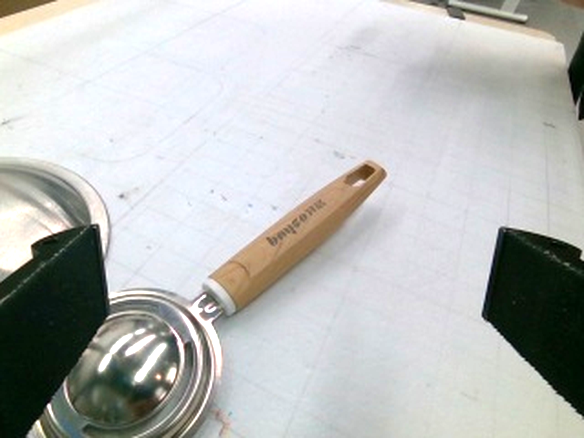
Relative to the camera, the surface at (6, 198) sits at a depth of twenty-one centimetres.
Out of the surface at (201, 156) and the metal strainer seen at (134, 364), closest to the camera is the metal strainer seen at (134, 364).
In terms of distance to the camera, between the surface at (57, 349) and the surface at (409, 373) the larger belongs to the surface at (409, 373).
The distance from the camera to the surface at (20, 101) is twenty-eight centimetres.
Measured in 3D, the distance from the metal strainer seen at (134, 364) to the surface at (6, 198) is thirteen centimetres.
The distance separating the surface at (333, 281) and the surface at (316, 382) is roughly five centimetres.
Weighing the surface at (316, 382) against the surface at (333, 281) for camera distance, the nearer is the surface at (316, 382).
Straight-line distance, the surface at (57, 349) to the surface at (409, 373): fifteen centimetres.
